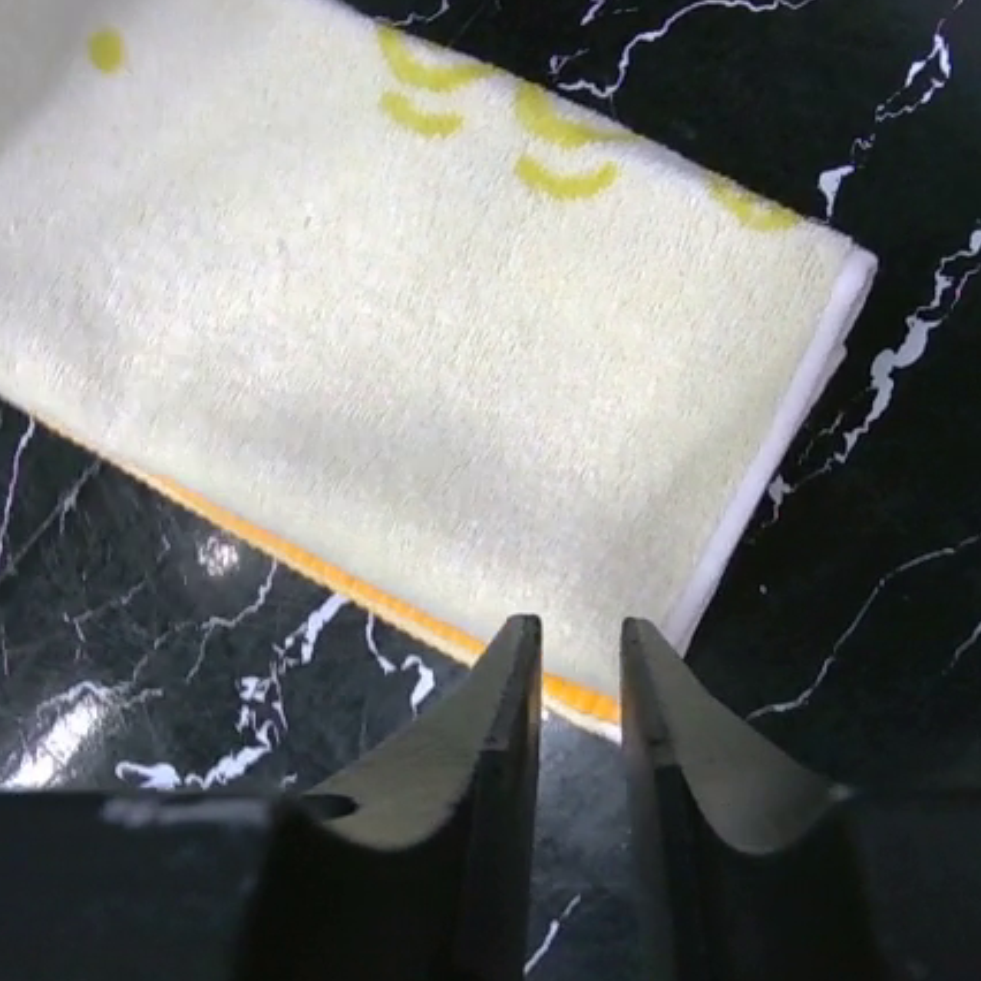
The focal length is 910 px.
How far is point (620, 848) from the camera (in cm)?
23.0
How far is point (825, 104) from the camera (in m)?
0.205
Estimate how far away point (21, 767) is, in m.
0.264
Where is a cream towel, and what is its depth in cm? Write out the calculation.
Position in the image: (445, 337)
Endpoints: (193, 505), (419, 44)
Span in the image = √((419 − 193)² + (505 − 44)²) = 513 px
Real span ≈ 12.1 cm
Depth = focal length × real span / span in the image = 910 × 12.1 / 513 = 21.5 cm
